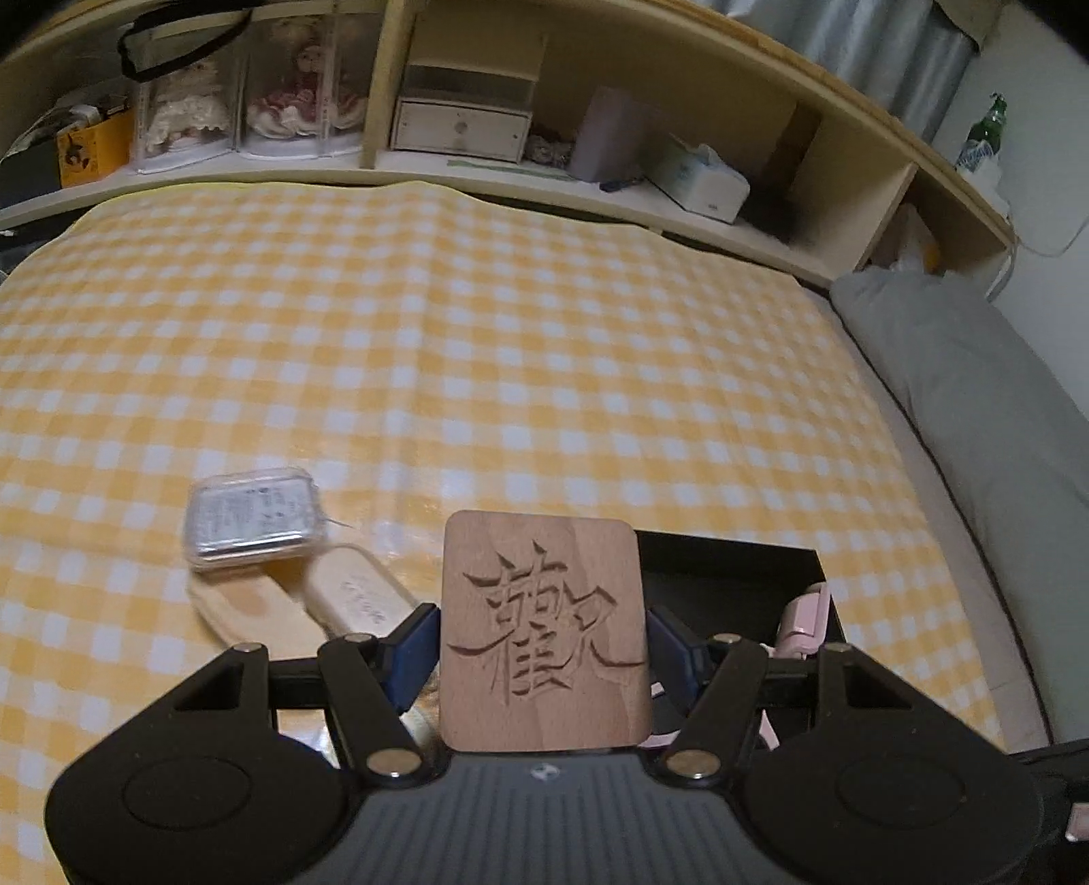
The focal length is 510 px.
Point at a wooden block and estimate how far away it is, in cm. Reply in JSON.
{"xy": [541, 629], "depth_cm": 12.2}
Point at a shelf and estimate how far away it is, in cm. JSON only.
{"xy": [476, 169], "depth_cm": 51.8}
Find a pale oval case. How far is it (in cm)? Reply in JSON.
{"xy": [356, 592], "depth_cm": 21.6}
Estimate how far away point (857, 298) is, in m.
0.576
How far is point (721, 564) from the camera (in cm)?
25.5
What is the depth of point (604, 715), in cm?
11.4
